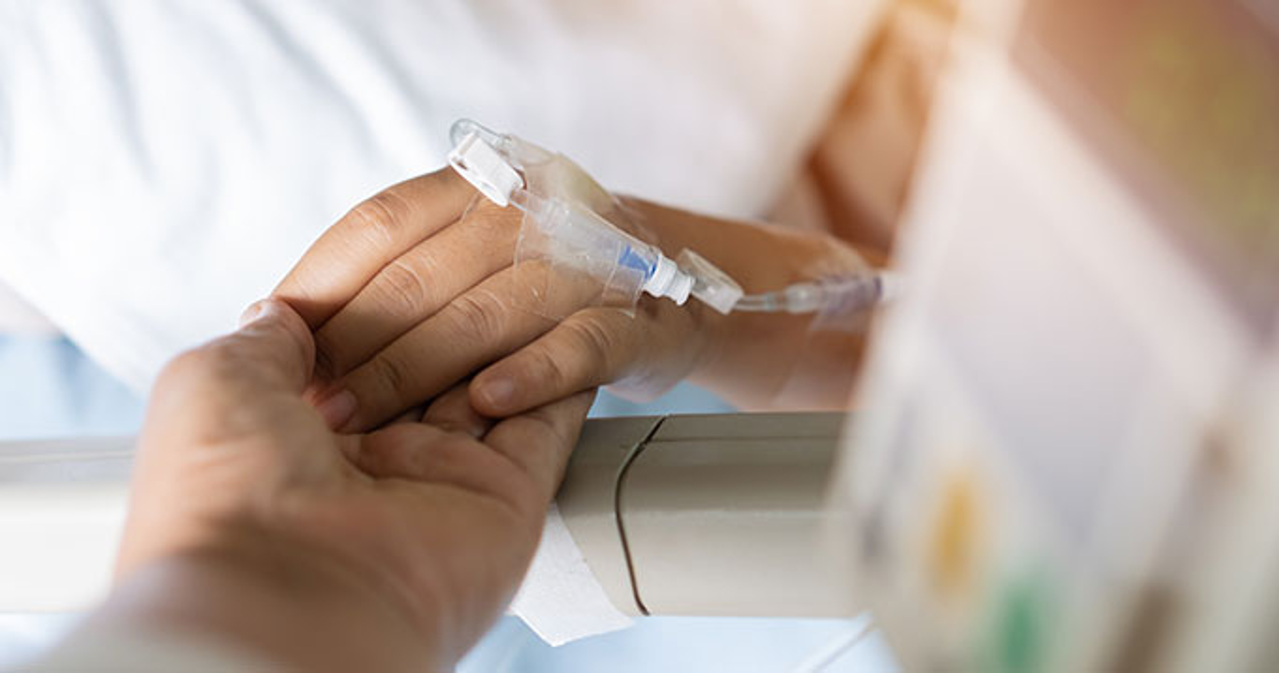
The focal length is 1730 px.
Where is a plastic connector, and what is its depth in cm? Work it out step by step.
Position in the image: (486, 170)
Opposite edges: (457, 143), (514, 192)
Apparent size = sqrt((514 - 457)**2 + (192 - 143)**2) = 75 px
Real size ~ 2.2 cm
Distance from the camera = focal length * real size / apparent size = 1730 * 2.2 / 75 = 50.7 cm
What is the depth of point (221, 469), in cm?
40.0
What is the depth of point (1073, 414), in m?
0.35
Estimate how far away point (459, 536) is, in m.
0.42
